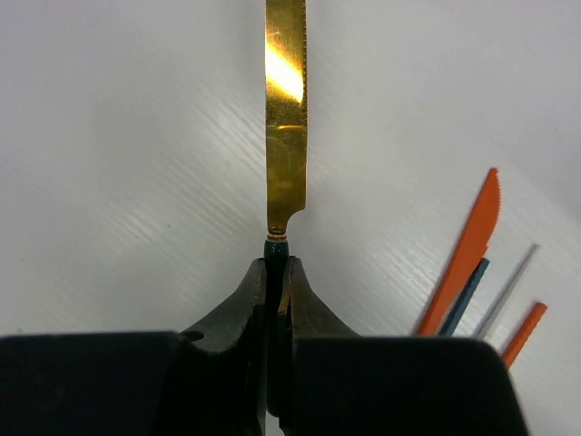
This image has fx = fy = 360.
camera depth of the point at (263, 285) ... 4 in
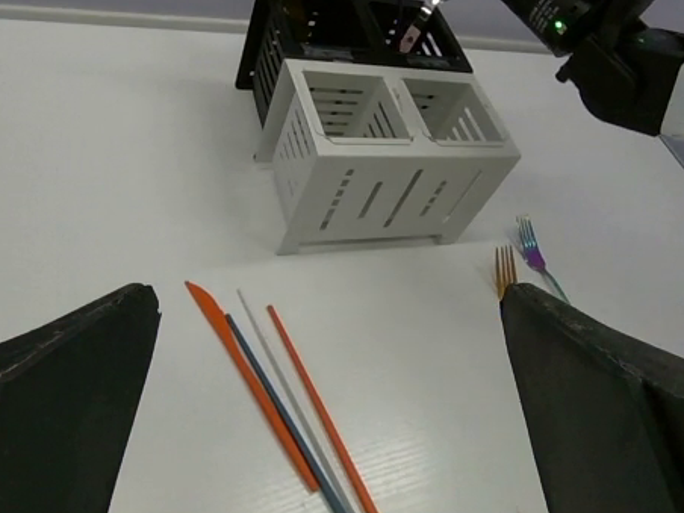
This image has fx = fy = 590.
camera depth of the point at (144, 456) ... 16 in
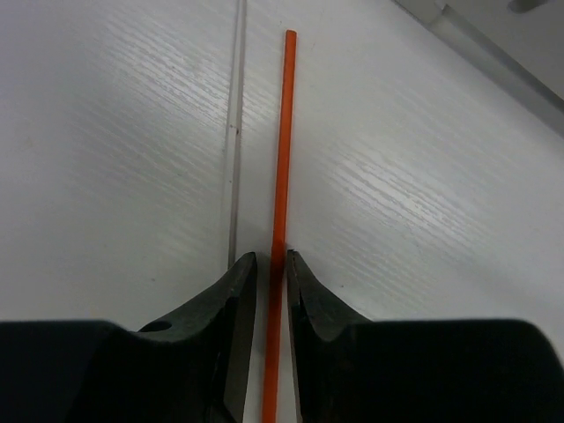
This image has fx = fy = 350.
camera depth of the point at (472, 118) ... 6 in
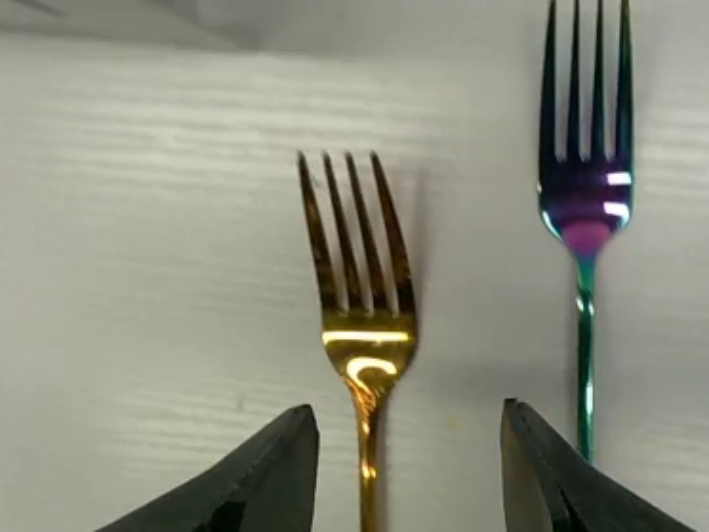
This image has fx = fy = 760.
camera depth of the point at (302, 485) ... 5 in
